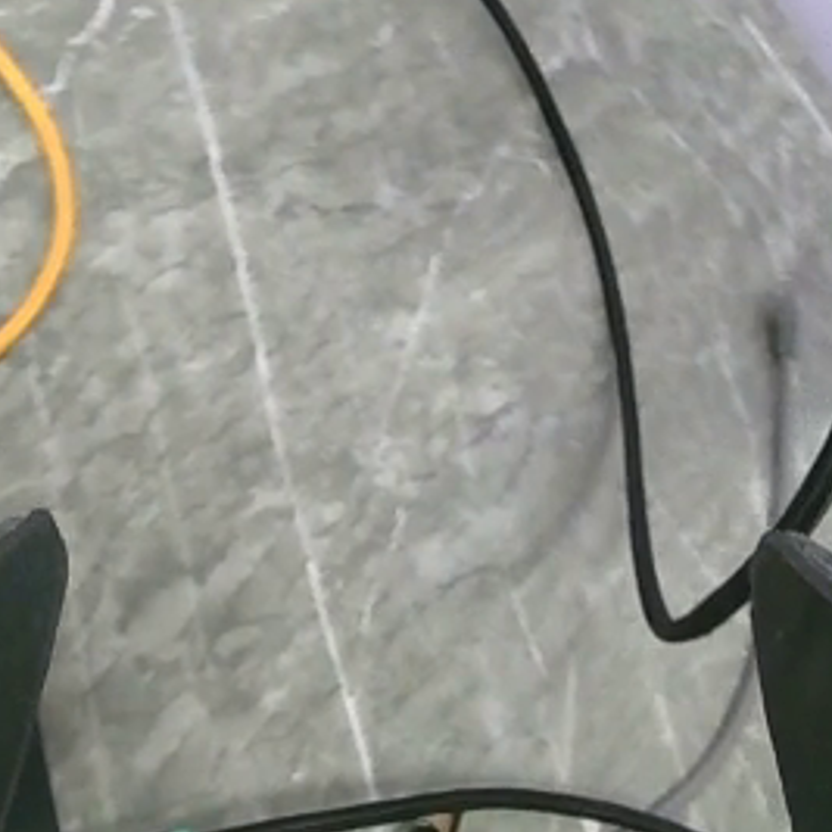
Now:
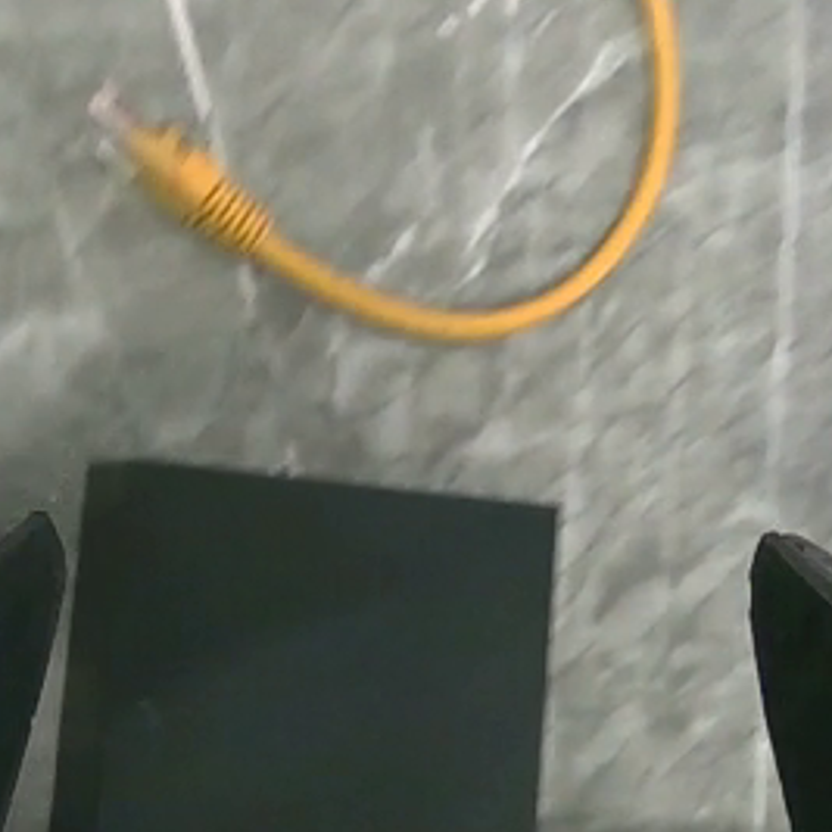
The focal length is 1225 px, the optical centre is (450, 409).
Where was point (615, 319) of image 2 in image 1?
[68, 371]
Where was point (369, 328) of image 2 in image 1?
out of view
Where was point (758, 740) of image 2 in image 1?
[346, 697]
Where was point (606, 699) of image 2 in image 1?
[153, 698]
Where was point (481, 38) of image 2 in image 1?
out of view
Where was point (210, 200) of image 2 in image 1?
out of view
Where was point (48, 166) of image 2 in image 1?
out of view
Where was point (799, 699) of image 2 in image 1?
on the gripper
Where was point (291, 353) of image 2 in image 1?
out of view
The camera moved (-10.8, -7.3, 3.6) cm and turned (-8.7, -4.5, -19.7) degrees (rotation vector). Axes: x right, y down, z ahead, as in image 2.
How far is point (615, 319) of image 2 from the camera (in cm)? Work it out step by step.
Match in image 1: (68, 371)
Lens distortion: small
Corrected for the turn = (68, 371) rotated by (8.7, 4.5, 19.7) degrees = (229, 77)
Disparity in x = 229 - 615 = -386 px
Pixels from centre = 229 - 450 = -221 px
Depth = (focal length × move right - pixels from centre × move ahead) / disparity = (1225 × (-10.8) - (-221) × 3.6) / (-386) = (-13230 - (-795.6)) / (-386) = -12434.4 / (-386) = 32.2 cm
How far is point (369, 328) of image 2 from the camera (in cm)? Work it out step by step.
Match in image 1: out of view, so can't triangulate
Estimated depth ≈ 27.6 cm
